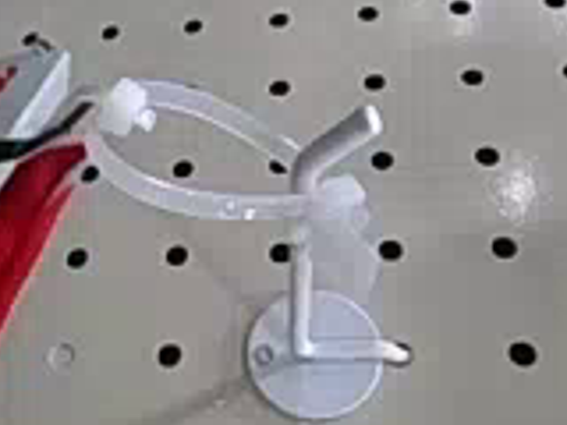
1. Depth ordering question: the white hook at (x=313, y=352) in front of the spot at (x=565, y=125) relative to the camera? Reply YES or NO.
YES.
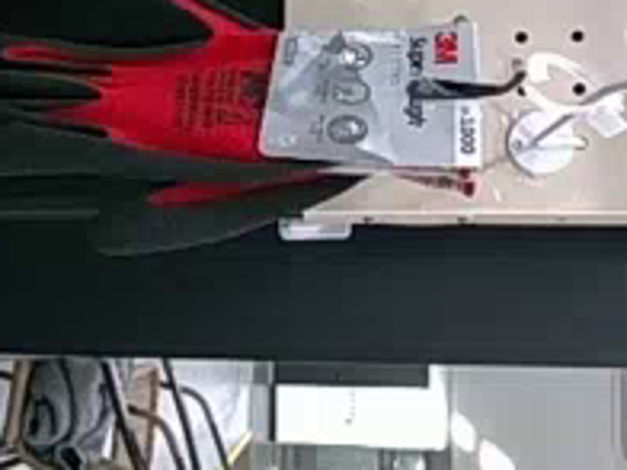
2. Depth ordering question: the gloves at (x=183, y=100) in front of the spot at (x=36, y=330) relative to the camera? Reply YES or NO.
YES.
